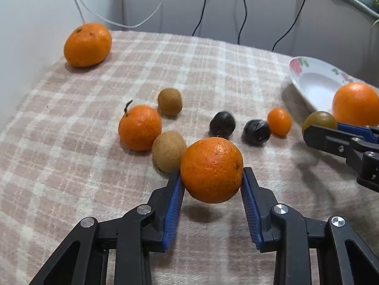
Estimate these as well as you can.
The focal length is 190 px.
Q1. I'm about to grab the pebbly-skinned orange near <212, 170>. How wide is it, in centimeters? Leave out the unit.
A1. 3.5

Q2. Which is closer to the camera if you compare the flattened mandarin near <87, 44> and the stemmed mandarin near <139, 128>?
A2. stemmed mandarin

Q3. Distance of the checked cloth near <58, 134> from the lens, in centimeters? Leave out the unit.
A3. 13.9

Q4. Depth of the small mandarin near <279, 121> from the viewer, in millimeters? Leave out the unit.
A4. 184

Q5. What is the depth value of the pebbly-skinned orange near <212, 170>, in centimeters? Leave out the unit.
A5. 9.5

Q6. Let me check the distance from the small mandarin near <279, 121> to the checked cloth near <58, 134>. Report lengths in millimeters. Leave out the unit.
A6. 216

